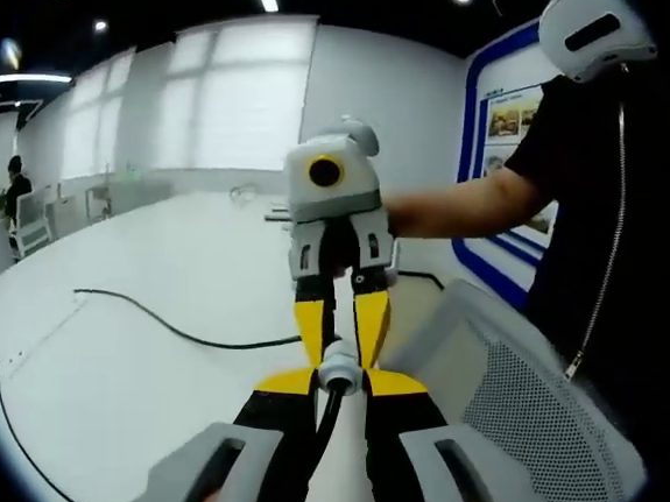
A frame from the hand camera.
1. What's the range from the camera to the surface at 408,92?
Approximately 2.06 meters.
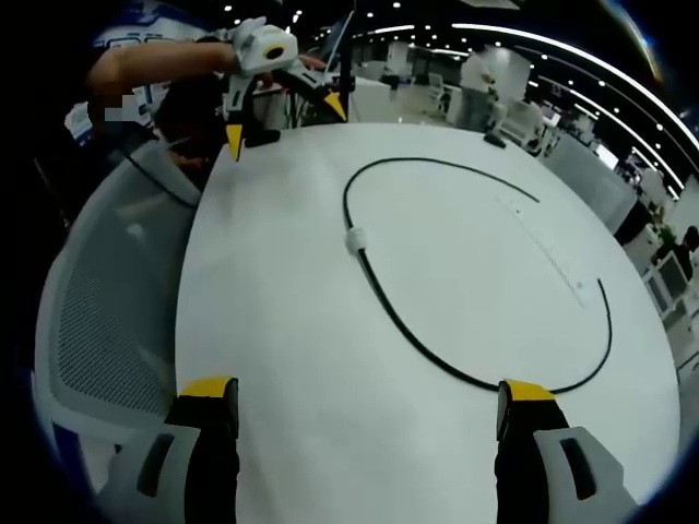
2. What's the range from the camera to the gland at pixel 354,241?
Approximately 0.28 meters.
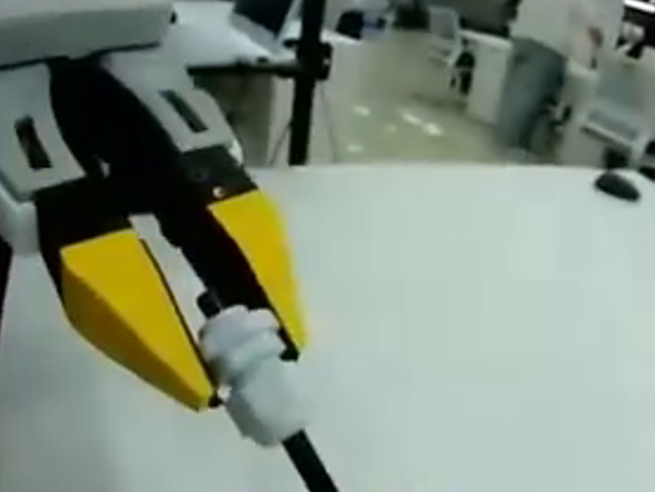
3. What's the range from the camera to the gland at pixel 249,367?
Approximately 0.11 meters.
